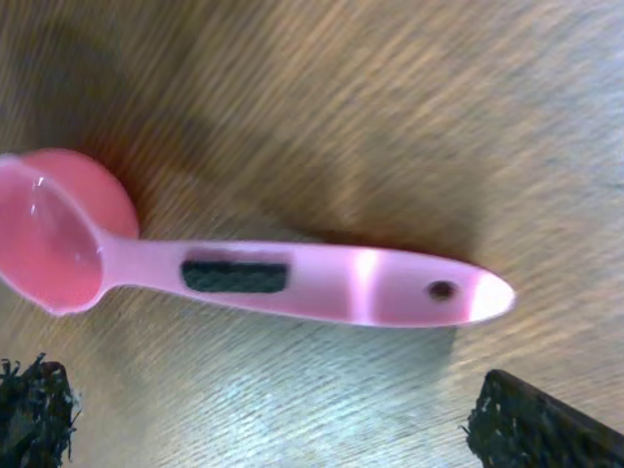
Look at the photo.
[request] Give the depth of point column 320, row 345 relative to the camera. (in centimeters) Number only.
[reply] 12.6
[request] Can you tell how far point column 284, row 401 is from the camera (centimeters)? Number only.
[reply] 14.3
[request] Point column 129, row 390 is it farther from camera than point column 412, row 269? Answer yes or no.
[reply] Yes
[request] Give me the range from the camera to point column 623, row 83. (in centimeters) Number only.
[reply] 7.8
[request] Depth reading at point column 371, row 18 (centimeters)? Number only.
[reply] 8.4
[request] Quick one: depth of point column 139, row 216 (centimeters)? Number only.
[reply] 12.5
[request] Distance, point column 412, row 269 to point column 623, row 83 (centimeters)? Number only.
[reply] 5.1
